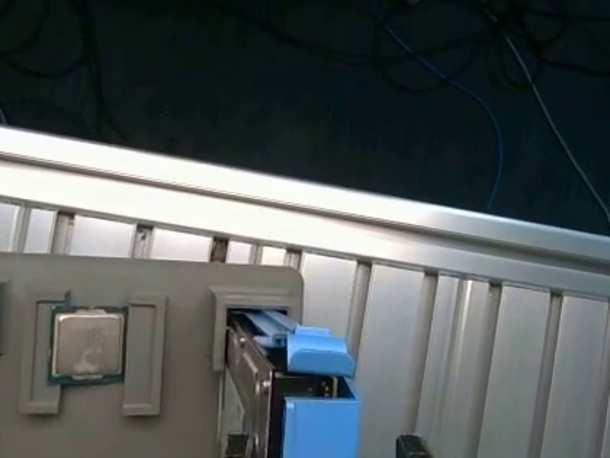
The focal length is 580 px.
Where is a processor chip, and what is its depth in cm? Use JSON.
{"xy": [87, 346], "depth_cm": 28.0}
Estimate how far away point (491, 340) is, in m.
0.335
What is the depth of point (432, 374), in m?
0.328
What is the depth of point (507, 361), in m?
0.336
